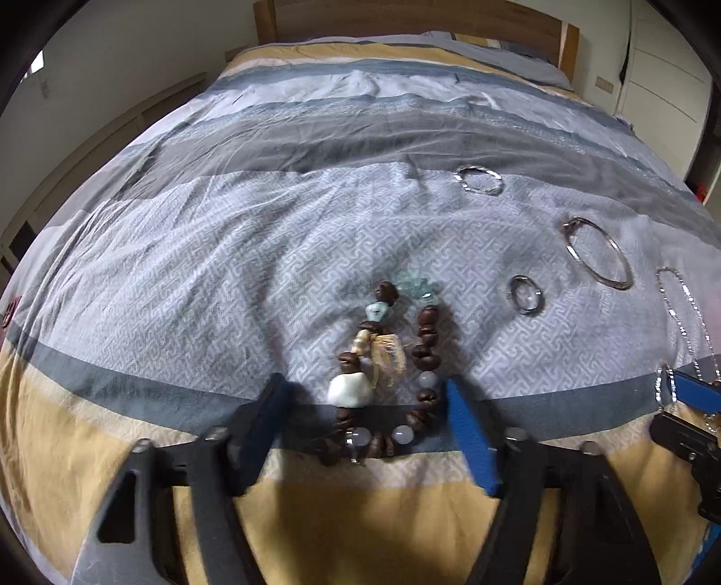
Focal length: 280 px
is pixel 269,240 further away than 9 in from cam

Nope

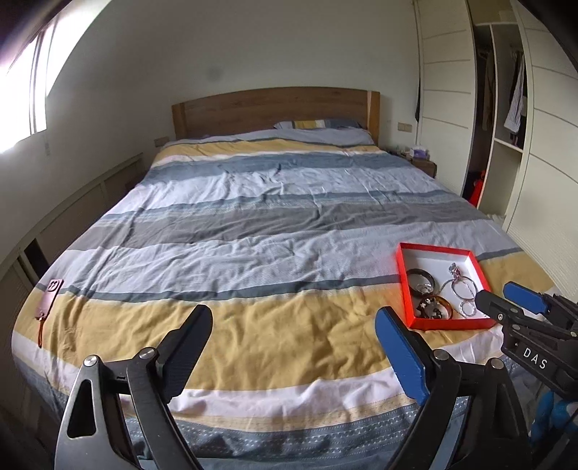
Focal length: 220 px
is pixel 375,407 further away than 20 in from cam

Nope

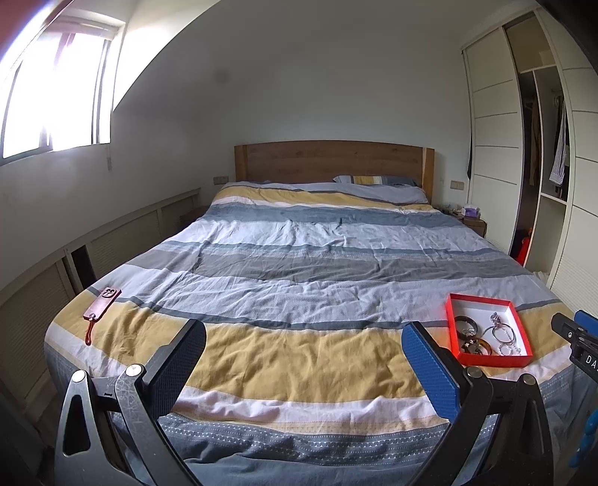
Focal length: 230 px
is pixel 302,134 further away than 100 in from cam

Nope

